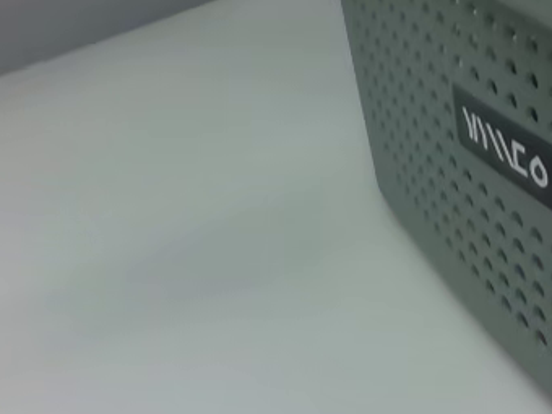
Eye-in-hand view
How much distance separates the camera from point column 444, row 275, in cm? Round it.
roughly 40cm
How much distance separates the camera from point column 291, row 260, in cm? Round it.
roughly 45cm
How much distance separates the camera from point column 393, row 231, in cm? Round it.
roughly 45cm
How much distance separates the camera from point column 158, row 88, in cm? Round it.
roughly 62cm
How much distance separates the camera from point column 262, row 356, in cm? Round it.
roughly 40cm
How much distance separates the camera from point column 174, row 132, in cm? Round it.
roughly 57cm
